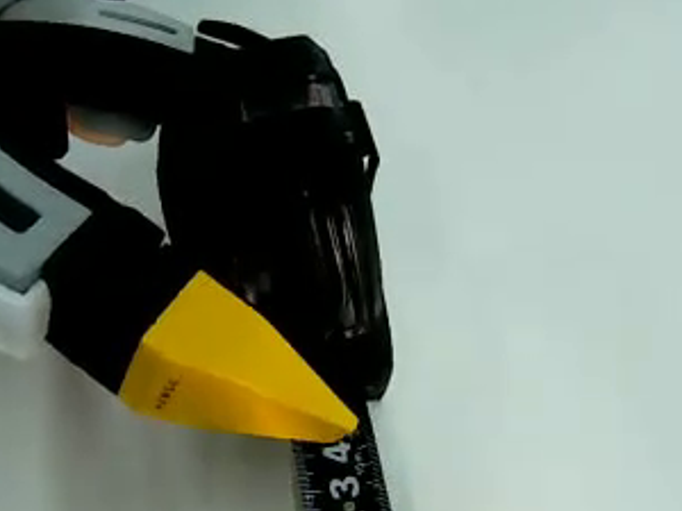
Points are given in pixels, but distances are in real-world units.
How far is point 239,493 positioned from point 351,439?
4.7 centimetres

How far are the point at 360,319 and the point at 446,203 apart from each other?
0.09 meters

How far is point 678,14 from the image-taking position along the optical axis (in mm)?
261

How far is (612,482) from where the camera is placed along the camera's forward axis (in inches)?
4.61

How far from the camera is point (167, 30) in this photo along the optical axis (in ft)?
0.45

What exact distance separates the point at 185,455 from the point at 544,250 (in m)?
0.14

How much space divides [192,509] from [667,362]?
0.17 m

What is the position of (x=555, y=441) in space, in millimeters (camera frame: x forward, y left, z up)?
(127, -65, -55)

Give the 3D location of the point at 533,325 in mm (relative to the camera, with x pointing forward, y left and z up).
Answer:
(148, -63, -22)

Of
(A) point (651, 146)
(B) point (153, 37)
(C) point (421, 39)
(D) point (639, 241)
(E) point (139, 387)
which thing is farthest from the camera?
(C) point (421, 39)

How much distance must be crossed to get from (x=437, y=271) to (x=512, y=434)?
0.200 feet

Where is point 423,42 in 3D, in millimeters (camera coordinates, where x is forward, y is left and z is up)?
(239, -43, 117)

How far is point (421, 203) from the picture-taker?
7.08 inches

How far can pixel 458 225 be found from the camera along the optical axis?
0.17 m

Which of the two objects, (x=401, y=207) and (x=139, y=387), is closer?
(x=139, y=387)

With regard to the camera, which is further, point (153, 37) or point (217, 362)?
point (153, 37)

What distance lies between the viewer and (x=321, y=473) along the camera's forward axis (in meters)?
0.11

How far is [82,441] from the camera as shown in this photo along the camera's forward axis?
14.4 cm

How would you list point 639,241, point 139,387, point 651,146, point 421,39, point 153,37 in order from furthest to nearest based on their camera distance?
point 421,39, point 651,146, point 639,241, point 153,37, point 139,387

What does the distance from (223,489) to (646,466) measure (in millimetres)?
134

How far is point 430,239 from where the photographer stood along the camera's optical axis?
17.1 centimetres

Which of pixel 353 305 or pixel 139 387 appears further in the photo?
pixel 353 305

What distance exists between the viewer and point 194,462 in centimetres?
13.7
